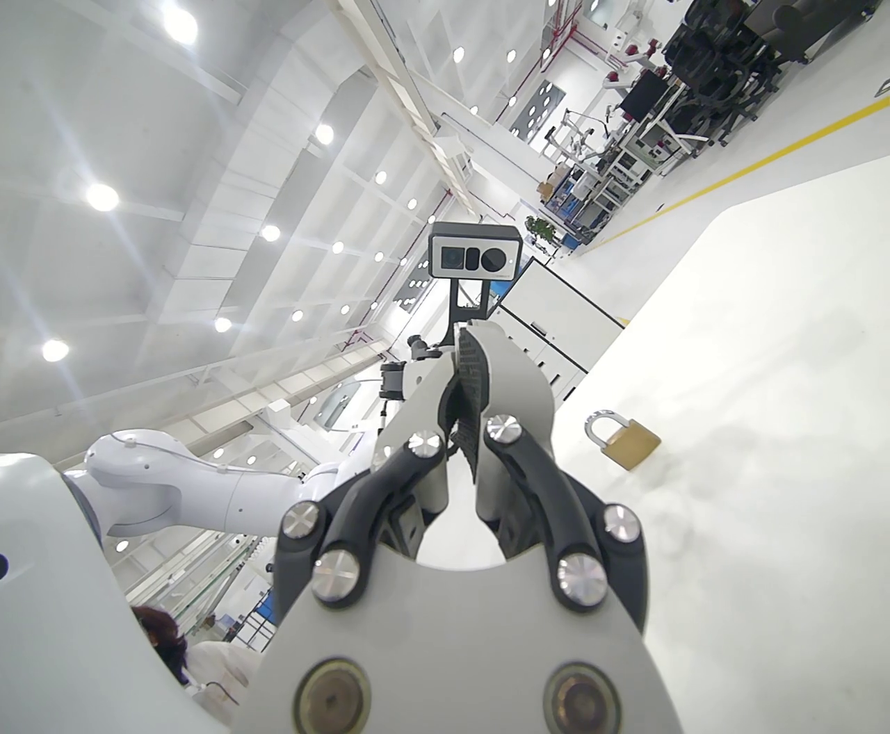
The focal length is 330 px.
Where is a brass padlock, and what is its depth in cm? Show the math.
Position in the image: (631, 442)
Opposite edges: (606, 455), (631, 420)
Apparent span = √((631 - 606)² + (455 - 420)²) = 43 px
True span ≈ 4.1 cm
Distance from the camera = focal length · true span / apparent span = 330 · 4.1 / 43 = 31.5 cm
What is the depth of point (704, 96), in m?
2.899
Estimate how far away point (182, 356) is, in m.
4.013
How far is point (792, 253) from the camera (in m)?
0.288
